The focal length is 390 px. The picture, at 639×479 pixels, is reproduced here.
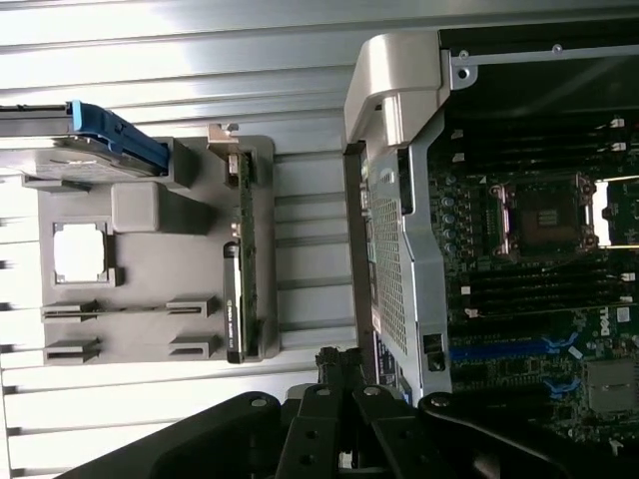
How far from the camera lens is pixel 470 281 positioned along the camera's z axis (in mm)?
346

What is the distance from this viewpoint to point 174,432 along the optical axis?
0.282ft

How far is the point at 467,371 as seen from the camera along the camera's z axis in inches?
14.08

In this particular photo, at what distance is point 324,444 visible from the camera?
0.080 meters

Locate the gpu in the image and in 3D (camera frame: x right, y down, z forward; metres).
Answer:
[238, 269], at (-0.059, 0.019, 0.289)

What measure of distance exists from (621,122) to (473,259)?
0.175m

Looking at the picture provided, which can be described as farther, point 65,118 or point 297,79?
point 297,79

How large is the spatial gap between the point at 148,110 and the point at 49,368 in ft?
0.869

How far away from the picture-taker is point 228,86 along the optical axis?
14.54 inches

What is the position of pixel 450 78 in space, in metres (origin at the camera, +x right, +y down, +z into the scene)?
(0.069, -0.087, 0.205)

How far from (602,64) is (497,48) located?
0.319 ft

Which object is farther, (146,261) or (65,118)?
(146,261)

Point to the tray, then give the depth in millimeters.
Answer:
(150, 319), 365 millimeters

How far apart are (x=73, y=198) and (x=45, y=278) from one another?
8.0 centimetres

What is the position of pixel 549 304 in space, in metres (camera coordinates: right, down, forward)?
(0.210, 0.055, 0.354)

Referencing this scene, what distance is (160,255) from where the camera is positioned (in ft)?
1.195

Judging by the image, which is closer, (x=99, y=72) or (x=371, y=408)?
(x=371, y=408)

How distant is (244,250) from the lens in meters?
0.293

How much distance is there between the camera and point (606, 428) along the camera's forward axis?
0.363 meters
